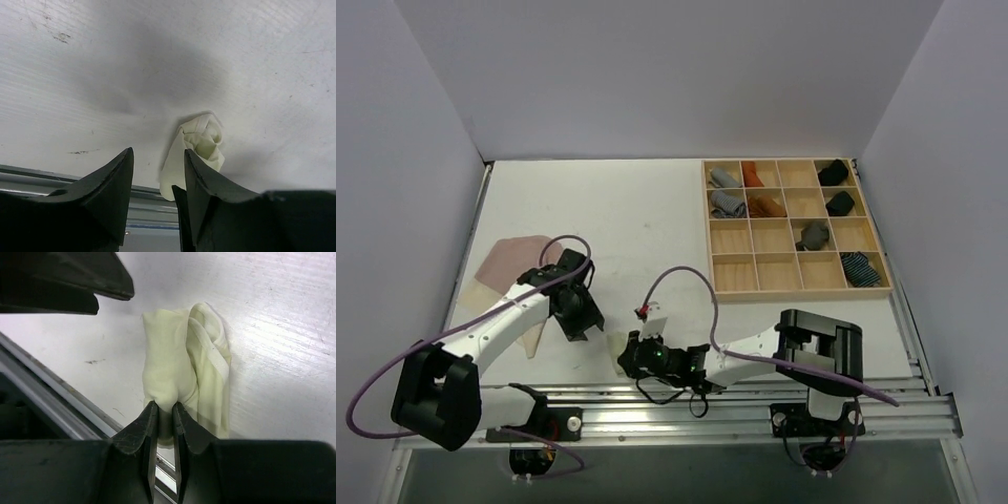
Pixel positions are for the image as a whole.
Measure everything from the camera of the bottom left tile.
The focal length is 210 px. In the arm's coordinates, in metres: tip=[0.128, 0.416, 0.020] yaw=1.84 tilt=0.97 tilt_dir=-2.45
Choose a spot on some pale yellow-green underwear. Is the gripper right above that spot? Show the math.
Pale yellow-green underwear: at (178, 362)
Where the gripper would land: (176, 400)
Gap right in the picture: about 0.018 m
Gap up in the picture: about 0.028 m
Picture right, in the arm's axes = (cos(yaw), sin(yaw)) = (cos(1.84), sin(1.84)) = (-0.266, 0.964)
Picture up, in the arm's axes = (-sin(yaw), cos(yaw)) = (-0.964, -0.266)
Move = gap right * picture right + gap up * picture up = 0.018 * (-0.266, 0.964) + 0.028 * (-0.964, -0.266) = (-0.032, 0.010) m
Goal = tip + move = (0.128, 0.416) + (-0.032, 0.010) = (0.096, 0.426) m
Distance to move = sqrt((-0.032)^2 + 0.010^2) = 0.034 m
Lined up (within 0.02 m)? 0.034 >= 0.02, so no
